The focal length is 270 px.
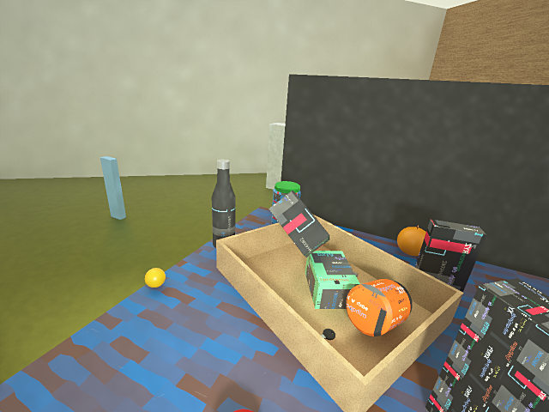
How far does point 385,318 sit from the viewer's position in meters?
0.428

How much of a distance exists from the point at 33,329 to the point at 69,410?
1444 millimetres

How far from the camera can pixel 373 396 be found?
365 mm

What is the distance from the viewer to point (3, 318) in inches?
55.90

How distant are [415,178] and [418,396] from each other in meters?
0.708

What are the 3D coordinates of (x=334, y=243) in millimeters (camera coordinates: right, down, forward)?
(161, 99, 723)

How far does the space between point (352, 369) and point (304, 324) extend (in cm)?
8.7

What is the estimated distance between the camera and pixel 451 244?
0.536 metres

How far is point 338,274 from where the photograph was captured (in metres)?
0.541

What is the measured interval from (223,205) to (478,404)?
1.820 ft

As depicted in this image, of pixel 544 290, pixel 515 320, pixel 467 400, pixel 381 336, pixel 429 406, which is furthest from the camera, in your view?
pixel 544 290

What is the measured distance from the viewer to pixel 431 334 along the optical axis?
0.452 metres

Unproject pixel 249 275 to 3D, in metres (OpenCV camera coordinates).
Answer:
(-0.048, 0.133, 0.516)

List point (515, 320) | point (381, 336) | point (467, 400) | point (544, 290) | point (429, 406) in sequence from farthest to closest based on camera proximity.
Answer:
point (544, 290) → point (381, 336) → point (429, 406) → point (467, 400) → point (515, 320)

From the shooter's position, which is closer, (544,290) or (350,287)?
(350,287)

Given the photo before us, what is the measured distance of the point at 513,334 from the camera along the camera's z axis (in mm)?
266

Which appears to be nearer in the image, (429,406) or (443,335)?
(429,406)

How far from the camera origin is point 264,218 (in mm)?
908

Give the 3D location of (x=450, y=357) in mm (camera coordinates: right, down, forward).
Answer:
(217, 187, 334)

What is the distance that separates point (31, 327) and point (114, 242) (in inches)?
33.08

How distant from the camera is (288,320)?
1.426 ft

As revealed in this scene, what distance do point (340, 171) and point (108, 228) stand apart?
2.162 meters

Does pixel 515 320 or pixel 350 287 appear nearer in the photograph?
pixel 515 320
